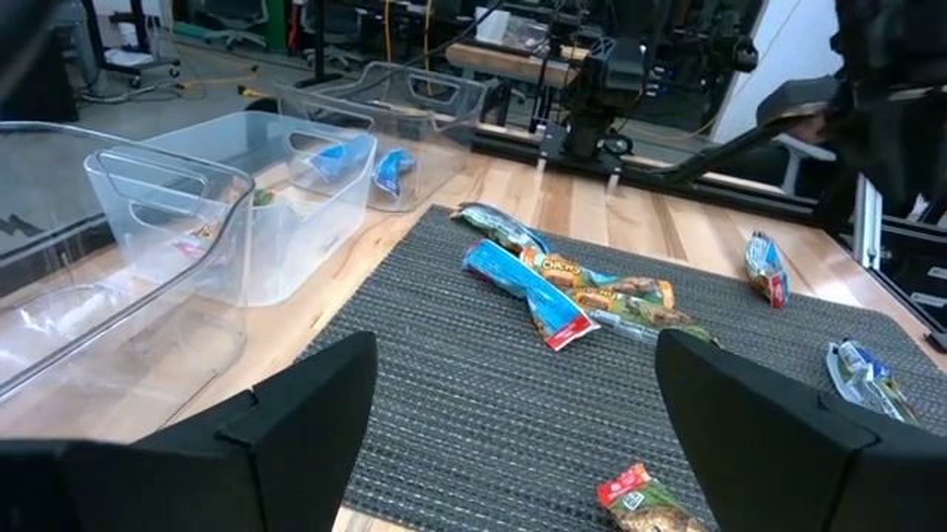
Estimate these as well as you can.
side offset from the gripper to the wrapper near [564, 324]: Right by 2.1 inches.
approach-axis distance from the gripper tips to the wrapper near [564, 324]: 8.8 inches.
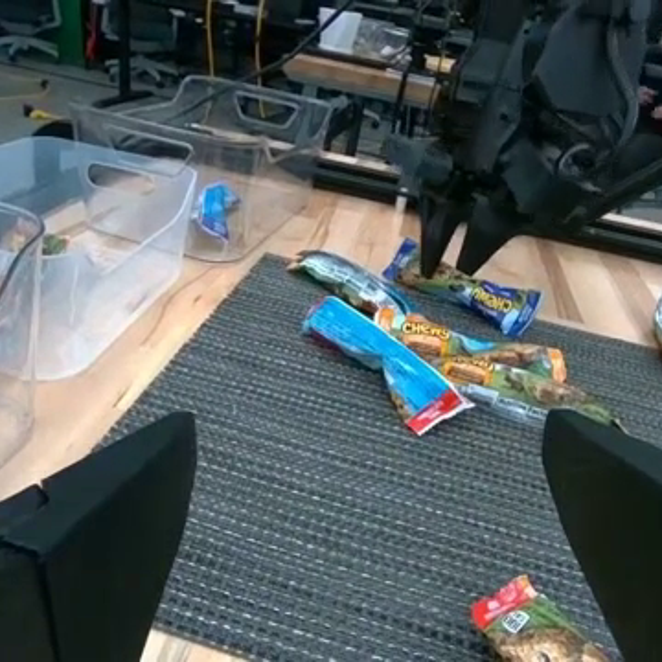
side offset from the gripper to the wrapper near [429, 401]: Right by 2.1 inches.
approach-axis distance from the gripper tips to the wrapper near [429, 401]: 8.8 inches.
